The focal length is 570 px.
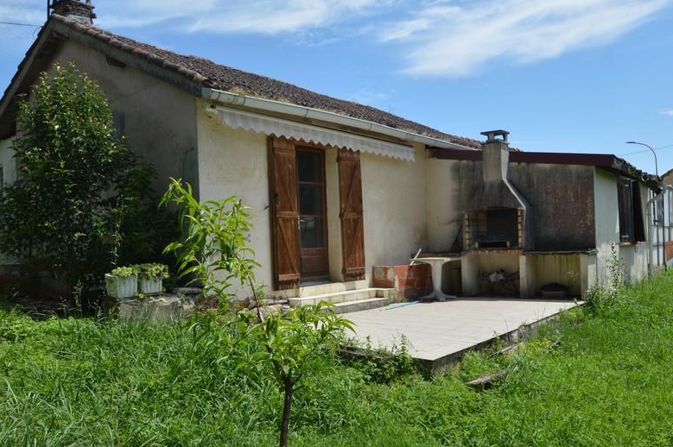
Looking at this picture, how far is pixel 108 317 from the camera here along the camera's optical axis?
626cm

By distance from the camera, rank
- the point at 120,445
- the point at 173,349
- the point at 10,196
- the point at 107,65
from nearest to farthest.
1. the point at 120,445
2. the point at 173,349
3. the point at 10,196
4. the point at 107,65

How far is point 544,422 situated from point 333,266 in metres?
5.87

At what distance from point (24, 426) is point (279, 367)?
177 cm

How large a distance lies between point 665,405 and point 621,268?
741cm

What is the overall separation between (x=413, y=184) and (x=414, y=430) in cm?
786

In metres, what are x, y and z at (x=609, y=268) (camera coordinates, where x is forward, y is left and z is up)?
(10.34, -5.09, -0.84)

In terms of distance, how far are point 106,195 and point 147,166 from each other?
1.53 metres

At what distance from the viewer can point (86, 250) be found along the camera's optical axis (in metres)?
7.50

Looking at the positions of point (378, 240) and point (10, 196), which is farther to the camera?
point (378, 240)

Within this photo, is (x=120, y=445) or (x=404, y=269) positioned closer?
(x=120, y=445)

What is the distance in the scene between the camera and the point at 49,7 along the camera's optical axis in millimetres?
10863

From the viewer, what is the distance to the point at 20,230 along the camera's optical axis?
7.45m

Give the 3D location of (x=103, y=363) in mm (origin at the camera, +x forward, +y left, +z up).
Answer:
(4570, 1868, -1128)

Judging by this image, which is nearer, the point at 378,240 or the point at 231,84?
the point at 231,84

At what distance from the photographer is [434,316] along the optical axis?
8144 mm

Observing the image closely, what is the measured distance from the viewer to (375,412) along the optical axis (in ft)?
14.0

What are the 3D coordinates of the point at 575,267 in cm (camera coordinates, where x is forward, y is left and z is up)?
(993, -428, -79)

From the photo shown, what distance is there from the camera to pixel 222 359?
2.90 meters

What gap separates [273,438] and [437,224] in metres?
8.51

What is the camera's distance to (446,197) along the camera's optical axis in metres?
11.5

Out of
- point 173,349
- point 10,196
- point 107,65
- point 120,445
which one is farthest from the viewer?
point 107,65

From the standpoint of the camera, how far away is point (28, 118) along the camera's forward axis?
7544 millimetres
